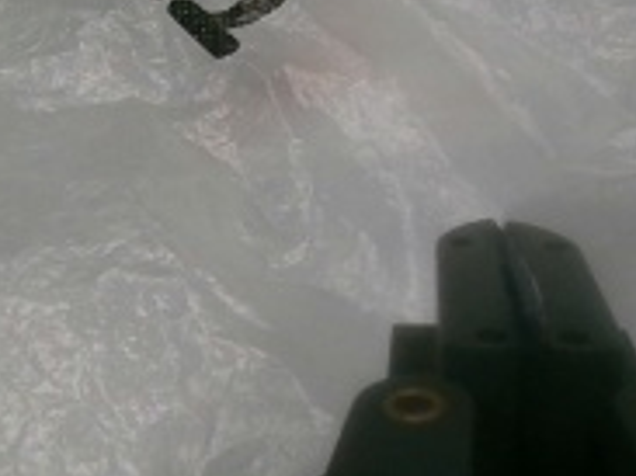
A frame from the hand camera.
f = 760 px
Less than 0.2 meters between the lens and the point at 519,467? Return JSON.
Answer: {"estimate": true}
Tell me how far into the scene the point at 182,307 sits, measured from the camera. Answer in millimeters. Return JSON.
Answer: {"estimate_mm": 141}
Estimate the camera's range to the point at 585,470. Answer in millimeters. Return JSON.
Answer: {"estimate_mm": 75}
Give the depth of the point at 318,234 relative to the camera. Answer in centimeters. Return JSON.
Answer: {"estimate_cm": 14.1}
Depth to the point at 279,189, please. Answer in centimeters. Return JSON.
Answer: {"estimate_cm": 14.9}
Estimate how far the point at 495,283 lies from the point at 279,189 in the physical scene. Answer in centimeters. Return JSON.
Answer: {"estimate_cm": 6.5}
